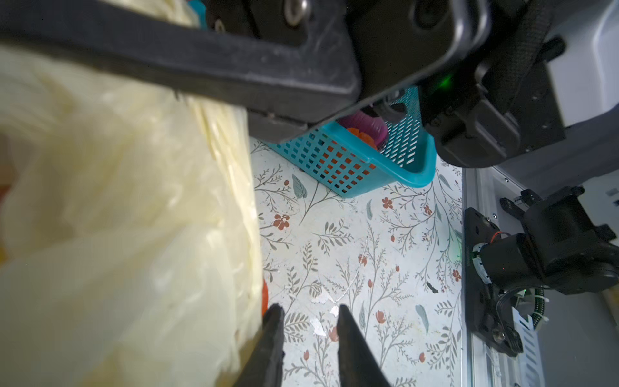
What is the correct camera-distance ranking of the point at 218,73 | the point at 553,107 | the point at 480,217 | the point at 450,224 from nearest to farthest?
the point at 218,73
the point at 553,107
the point at 450,224
the point at 480,217

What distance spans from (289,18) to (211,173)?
1.71 inches

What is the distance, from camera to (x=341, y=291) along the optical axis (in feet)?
0.76

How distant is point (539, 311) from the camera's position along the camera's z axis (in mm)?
331

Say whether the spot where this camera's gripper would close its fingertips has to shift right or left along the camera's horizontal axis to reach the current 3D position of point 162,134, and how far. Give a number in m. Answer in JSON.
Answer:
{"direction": "left", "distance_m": 0.034}

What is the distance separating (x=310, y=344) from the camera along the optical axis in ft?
0.64

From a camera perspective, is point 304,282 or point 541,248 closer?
point 304,282

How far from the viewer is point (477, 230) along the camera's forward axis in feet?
1.19

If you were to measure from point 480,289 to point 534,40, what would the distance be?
31.5cm

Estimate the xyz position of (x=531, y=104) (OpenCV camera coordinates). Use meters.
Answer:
(0.123, -0.046, 0.120)

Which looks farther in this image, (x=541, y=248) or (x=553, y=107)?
(x=541, y=248)

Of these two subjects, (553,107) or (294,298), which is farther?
(294,298)

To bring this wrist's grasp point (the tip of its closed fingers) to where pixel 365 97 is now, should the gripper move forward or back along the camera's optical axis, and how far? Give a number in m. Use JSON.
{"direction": "back", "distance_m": 0.029}

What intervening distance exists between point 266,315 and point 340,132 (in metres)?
0.15

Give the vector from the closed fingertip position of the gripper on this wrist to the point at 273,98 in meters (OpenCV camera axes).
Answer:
(-0.009, -0.074, -0.038)

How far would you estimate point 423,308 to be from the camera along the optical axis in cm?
25.9

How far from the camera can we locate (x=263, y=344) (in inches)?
2.83

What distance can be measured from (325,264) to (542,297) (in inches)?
14.59

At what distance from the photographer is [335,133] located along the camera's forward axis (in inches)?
7.73

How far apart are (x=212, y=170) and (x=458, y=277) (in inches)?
14.14

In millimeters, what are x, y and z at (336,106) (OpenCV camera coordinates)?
(8, -24, 64)

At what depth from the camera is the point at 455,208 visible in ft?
1.23

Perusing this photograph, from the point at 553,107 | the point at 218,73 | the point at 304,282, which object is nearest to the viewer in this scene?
the point at 218,73

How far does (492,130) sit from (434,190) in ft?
0.94

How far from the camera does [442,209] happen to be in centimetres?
36.1

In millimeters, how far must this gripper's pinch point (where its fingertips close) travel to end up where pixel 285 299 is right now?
122

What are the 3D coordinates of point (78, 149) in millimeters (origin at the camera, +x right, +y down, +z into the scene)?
(-49, -9, 46)
